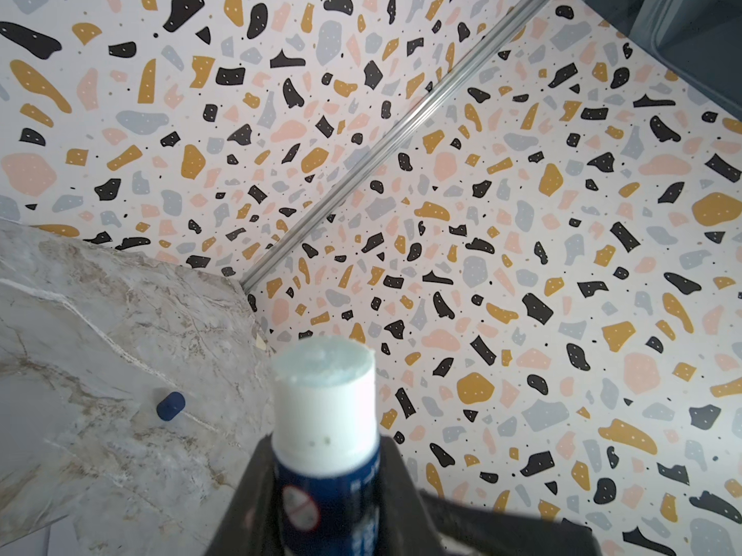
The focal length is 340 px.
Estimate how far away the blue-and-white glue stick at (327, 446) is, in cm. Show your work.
Real size ≈ 2.3 cm
Edge pixels: (272, 446), (378, 446)
Size in pixels = 378 - 272 = 106 px
Distance from the camera = focal length × real size / size in pixels = 340 × 2.3 / 106 = 7.4 cm
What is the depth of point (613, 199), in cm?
63.8
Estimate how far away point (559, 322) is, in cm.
63.4
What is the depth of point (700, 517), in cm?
51.2
